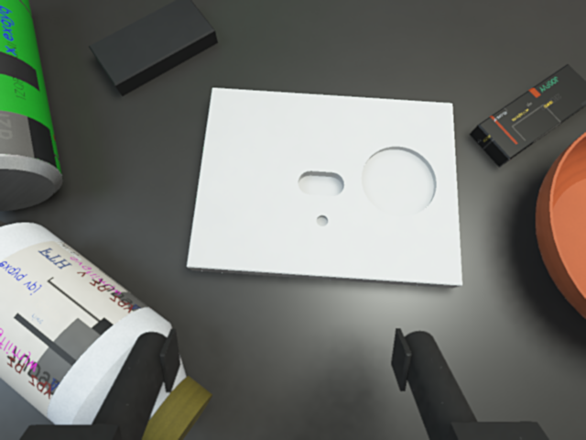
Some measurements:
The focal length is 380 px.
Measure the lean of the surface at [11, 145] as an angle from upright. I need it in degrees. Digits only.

45

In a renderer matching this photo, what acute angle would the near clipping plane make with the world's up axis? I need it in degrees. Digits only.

74

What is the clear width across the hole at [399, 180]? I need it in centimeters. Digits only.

4

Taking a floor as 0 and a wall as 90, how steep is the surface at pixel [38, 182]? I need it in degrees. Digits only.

90

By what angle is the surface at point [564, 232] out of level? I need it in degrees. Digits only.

0

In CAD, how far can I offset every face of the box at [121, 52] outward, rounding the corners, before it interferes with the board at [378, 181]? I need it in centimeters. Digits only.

3

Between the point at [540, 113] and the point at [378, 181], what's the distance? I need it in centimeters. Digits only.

10

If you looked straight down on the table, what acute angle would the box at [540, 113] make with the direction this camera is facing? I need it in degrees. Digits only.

53

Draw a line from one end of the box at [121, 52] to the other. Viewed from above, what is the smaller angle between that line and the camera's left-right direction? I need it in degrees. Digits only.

35

